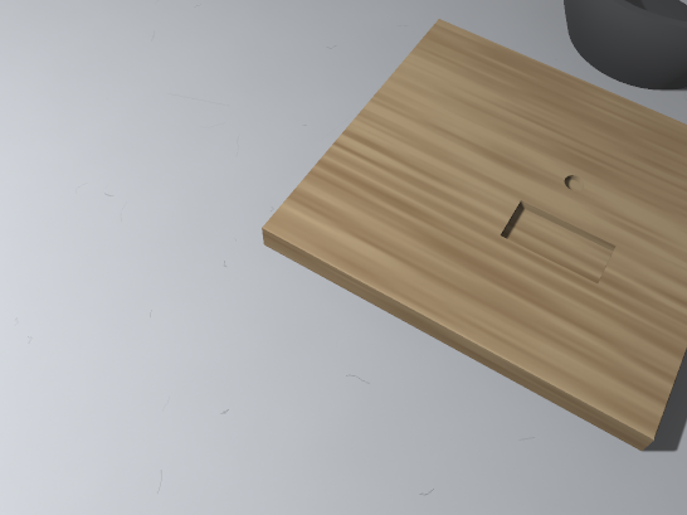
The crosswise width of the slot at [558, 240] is 2 cm.
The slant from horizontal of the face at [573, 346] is 0°.
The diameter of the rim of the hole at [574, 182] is 1 cm.
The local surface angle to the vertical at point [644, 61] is 18°.
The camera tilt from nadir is 32°.
